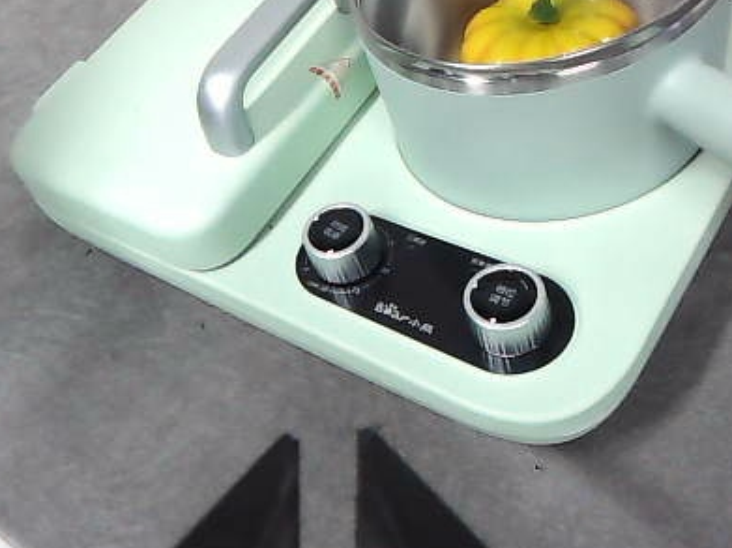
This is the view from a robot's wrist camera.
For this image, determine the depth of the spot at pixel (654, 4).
That's 37.2 centimetres.

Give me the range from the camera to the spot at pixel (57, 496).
Approximately 42.7 centimetres.

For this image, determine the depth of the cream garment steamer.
No cream garment steamer in view, so I can't say.

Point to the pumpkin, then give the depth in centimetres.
(547, 23), 38.1 centimetres

